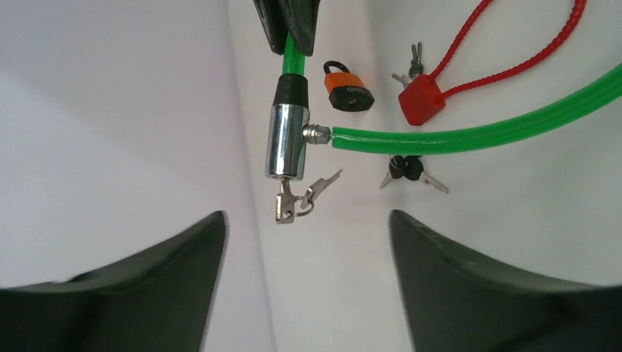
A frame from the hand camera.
the surface at x=584, y=97-the surface at x=134, y=220 closer to camera:
the surface at x=584, y=97
nearest to cam (the surface at x=525, y=155|the surface at x=152, y=45):
the surface at x=525, y=155
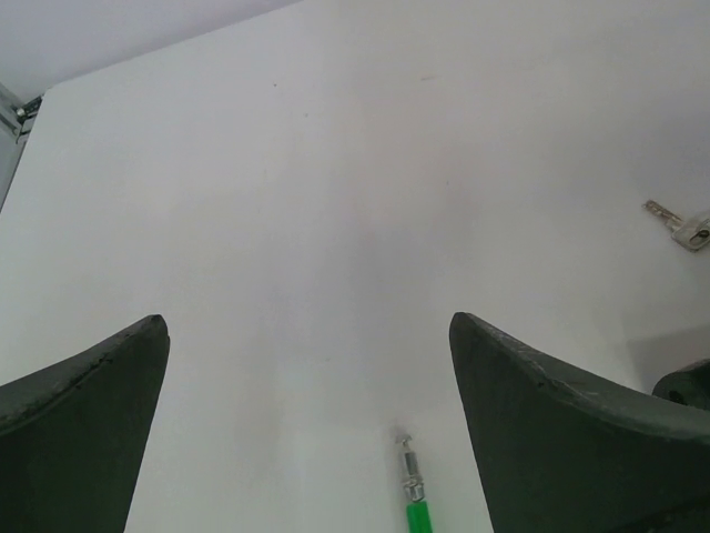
the surface at x=343, y=465-the surface at x=616, y=201 closer to camera:
the surface at x=343, y=465
nearest to cam (the surface at x=577, y=302|the surface at x=102, y=56):
the surface at x=577, y=302
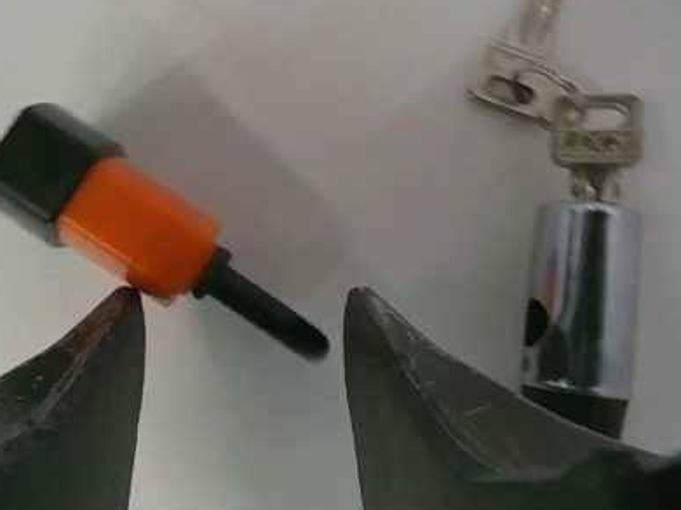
the surface at x=406, y=131-the surface at x=441, y=406 closer to camera:
the surface at x=441, y=406
nearest to cam (the surface at x=579, y=100|the surface at x=30, y=394):
the surface at x=30, y=394
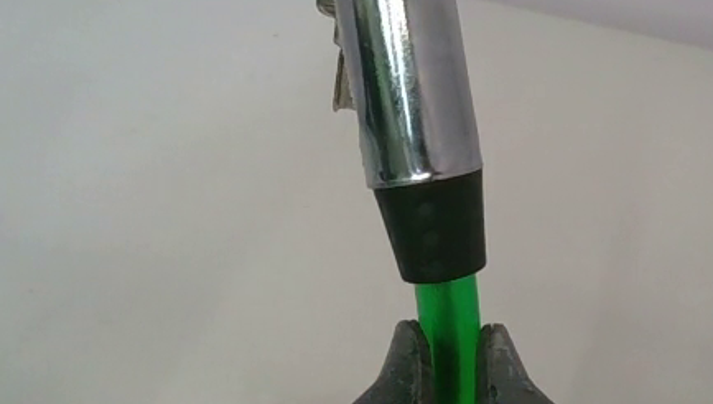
the surface at x=186, y=365-the surface at x=479, y=109 closer to camera:
the surface at x=186, y=365
nearest to cam (the surface at x=550, y=144|the surface at x=259, y=30):
the surface at x=550, y=144
